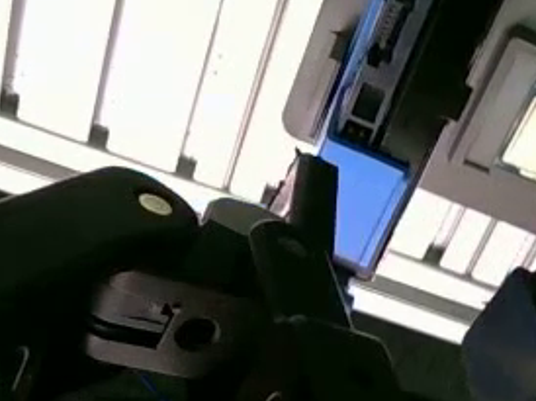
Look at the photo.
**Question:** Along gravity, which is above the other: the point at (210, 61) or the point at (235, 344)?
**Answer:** point at (235, 344)

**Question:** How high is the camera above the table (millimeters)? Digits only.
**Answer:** 317

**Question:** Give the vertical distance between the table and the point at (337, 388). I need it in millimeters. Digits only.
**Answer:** 252

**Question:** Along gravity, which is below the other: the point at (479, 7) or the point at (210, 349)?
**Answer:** point at (479, 7)

